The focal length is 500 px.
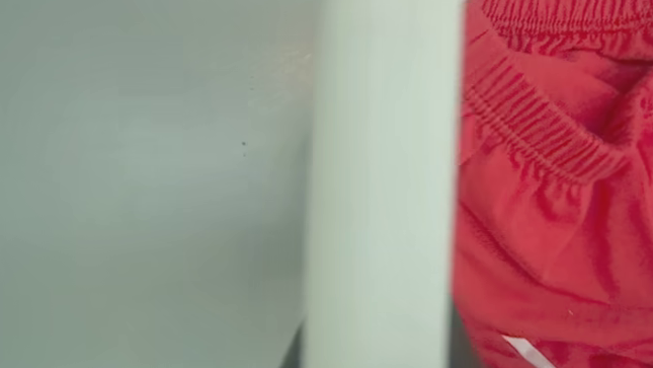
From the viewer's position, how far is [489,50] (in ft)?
0.423

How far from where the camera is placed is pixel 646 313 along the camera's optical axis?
0.163 meters

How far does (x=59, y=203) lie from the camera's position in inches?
8.05

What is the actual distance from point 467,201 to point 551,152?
0.089 ft

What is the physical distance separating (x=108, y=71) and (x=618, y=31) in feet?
0.603

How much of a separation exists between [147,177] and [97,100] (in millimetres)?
35

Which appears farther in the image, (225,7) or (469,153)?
(225,7)

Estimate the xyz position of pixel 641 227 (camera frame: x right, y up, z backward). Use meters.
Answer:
(0.099, -0.013, -0.144)

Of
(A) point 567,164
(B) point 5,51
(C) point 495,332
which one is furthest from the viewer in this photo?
(B) point 5,51

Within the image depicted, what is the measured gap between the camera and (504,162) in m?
0.139

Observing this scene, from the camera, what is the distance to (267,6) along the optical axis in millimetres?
209

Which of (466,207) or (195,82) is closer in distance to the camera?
(466,207)

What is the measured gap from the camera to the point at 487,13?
0.152 metres

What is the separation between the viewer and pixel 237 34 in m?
0.209

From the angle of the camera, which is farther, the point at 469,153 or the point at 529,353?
the point at 529,353

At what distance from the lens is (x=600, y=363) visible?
0.562 feet

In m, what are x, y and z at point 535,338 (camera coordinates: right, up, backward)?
(0.073, -0.054, -0.162)

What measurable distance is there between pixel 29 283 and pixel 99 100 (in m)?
0.077

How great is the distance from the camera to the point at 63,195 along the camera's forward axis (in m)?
0.205

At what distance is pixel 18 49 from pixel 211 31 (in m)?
0.073

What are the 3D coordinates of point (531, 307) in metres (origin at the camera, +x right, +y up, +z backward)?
(0.069, -0.042, -0.158)

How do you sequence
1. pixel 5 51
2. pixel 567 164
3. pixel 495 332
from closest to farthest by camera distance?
1. pixel 567 164
2. pixel 495 332
3. pixel 5 51

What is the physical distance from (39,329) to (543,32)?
216 millimetres
